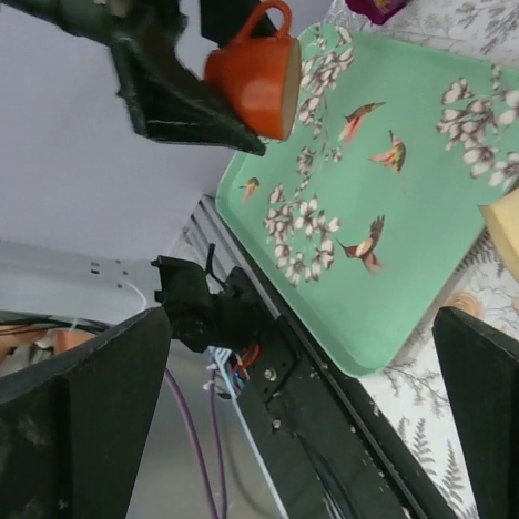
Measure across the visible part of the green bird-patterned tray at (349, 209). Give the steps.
Actual size: about 31.2 cm
Opposite edges: (282, 294), (445, 52)
Size in the image = sqrt((445 - 282)^2 + (294 - 52)^2) = 292 px
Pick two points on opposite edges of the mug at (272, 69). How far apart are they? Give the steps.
Actual size: about 5.5 cm
Opposite edges: (234, 109), (298, 44)
Size in the image = sqrt((298 - 234)^2 + (109 - 44)^2) = 91 px
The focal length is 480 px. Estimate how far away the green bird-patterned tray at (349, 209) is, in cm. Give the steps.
Distance = focal length * actual size / size in the image = 480 * 31.2 / 292 = 51.3 cm
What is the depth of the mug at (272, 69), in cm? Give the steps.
Distance = focal length * actual size / size in the image = 480 * 5.5 / 91 = 29.0 cm
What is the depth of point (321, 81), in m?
0.641
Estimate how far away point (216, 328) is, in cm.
53.5
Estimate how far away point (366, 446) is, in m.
0.434
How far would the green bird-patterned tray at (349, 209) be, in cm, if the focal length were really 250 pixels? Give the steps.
Distance = focal length * actual size / size in the image = 250 * 31.2 / 292 = 26.7 cm
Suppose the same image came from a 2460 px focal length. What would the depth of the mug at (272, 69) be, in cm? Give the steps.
Distance = focal length * actual size / size in the image = 2460 * 5.5 / 91 = 148.7 cm
